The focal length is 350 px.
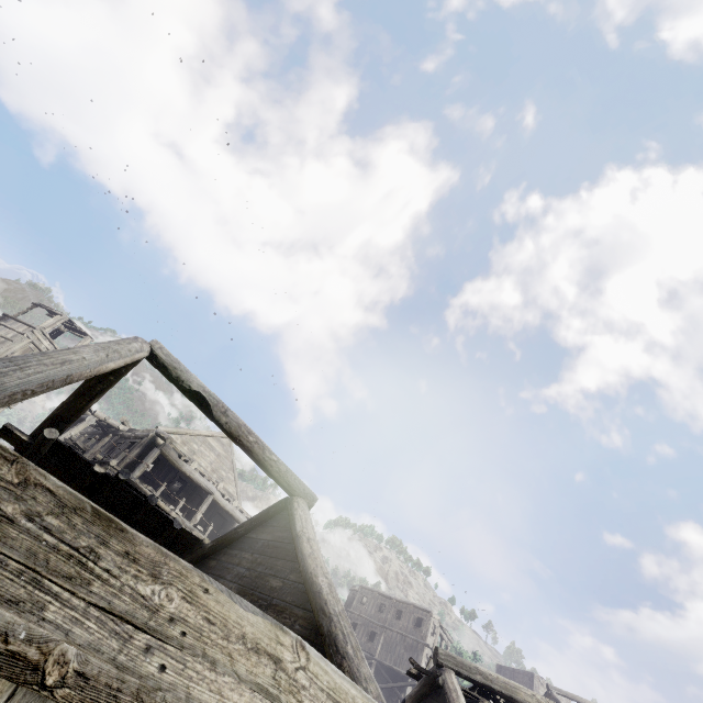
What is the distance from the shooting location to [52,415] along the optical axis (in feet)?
25.1

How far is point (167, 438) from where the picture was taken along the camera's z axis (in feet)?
65.6

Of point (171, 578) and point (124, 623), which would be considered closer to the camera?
point (124, 623)

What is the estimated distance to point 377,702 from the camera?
10.0ft

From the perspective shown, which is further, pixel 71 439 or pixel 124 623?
pixel 71 439

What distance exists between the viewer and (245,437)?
771 cm

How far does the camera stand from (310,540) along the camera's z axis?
20.3 ft

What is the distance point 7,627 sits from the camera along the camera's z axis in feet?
6.03

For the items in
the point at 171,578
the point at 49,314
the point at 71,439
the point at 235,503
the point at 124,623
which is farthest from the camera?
the point at 49,314

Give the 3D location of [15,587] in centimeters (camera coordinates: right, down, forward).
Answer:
(-184, 129, 193)

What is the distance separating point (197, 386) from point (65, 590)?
5750mm

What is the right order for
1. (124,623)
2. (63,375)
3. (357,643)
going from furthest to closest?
(357,643), (63,375), (124,623)

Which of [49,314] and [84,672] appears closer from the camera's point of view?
[84,672]

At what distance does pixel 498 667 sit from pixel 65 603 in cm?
6269

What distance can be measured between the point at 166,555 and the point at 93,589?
0.41m

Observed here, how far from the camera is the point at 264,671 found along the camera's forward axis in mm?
2605

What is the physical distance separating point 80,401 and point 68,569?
6755 mm

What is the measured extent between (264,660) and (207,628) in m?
0.54

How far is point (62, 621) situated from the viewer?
1.98 m

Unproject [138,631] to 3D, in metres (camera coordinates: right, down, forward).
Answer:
(-1.34, 1.76, 2.22)

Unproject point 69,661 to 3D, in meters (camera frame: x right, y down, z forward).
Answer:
(-1.55, 1.71, 1.94)

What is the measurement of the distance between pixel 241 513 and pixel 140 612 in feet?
78.1

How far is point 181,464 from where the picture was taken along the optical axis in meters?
20.5
